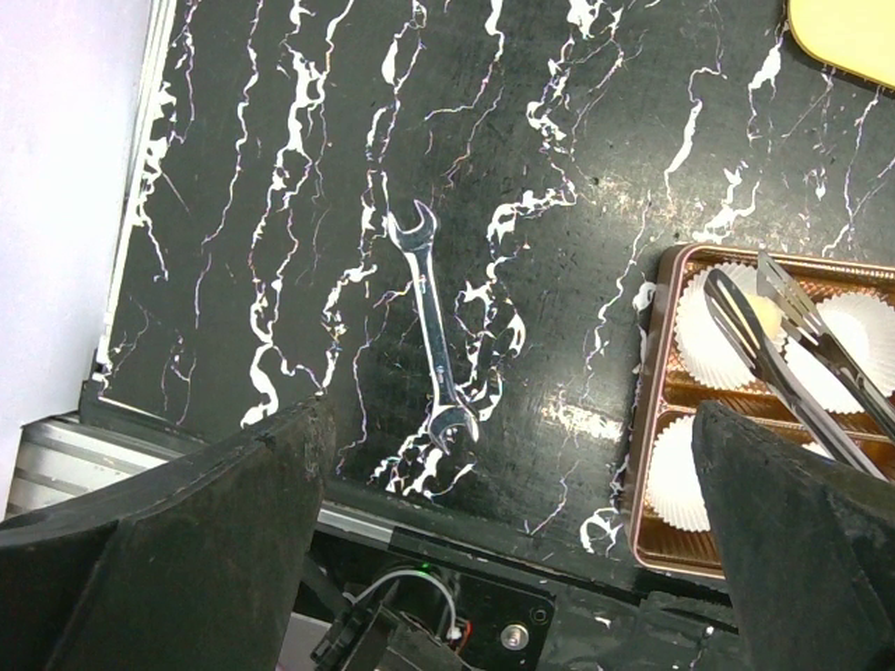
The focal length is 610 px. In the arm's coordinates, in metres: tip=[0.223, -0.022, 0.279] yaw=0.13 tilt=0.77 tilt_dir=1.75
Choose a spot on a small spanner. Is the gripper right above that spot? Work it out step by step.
Small spanner: pixel (450, 415)
Where the gripper would land: (531, 326)
Offset right in the image: about -0.057 m
Offset up in the image: about -0.063 m
Image right, in the arm's axes = (cos(yaw), sin(yaw)) = (cos(0.13), sin(0.13)) = (0.992, 0.130)
Image up, in the arm's axes = (-sin(yaw), cos(yaw)) = (-0.130, 0.992)
Move = offset right * image right + offset up * image up = -0.057 * (0.992, 0.130) + (-0.063) * (-0.130, 0.992) = (-0.048, -0.070) m
Target = tip + move = (0.223, -0.022) + (-0.048, -0.070) = (0.175, -0.092) m
Length of the move = sqrt((-0.048)^2 + (-0.070)^2) = 0.085 m
Lined up (within 0.02 m)? 0.085 >= 0.02, so no
